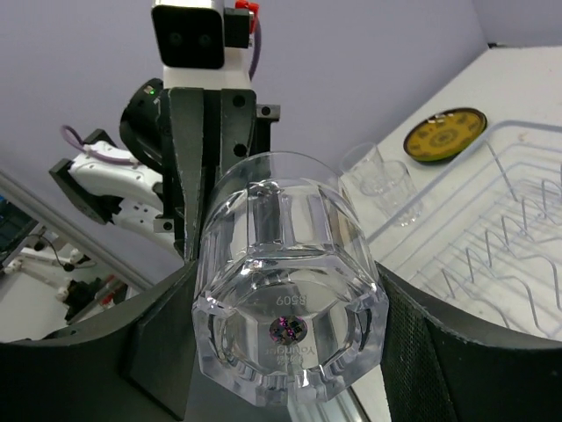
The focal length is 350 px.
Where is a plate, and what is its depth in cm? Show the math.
Pixel: (445, 133)
Edge pixels: (414, 158), (475, 109)
Size in pixels = √((475 − 414)² + (158 − 109)²) = 78 px
Physical size ≈ 15.0 cm
Depth = focal length × physical size ÷ size in pixels = 350 × 15.0 ÷ 78 = 67.3 cm
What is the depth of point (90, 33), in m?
0.610
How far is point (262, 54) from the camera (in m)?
0.721
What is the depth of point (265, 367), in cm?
11.4
